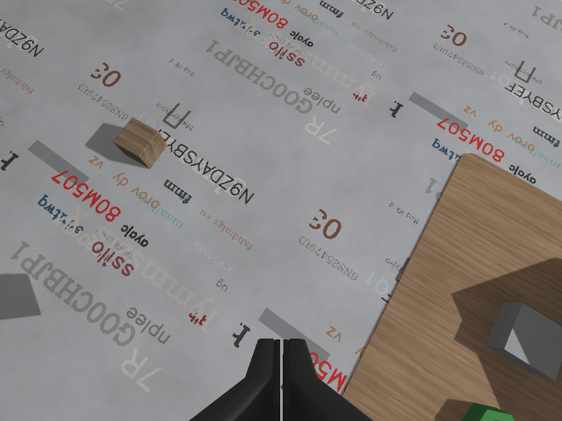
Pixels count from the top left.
### Depth estimate for the cube at (140,142), please. Report lengths in mm.
219 mm

### Please report the distance between the lens and the block at (528,339). Report lengths in mm.
201 mm

### Looking at this photo, what's the depth of pixel (90,220) in mm?
226 mm

### need distance the cube at (140,142) to pixel (525,308)
Report lengths in mm.
271 mm

### From where the camera is, is pixel (17,360) the more distant one compared to pixel (76,180)?
no

### I need to know which is nearer the camera, pixel (385,13) or pixel (347,193).
pixel (347,193)

### How far back from the lens is pixel (435,109) in mm?
263 mm

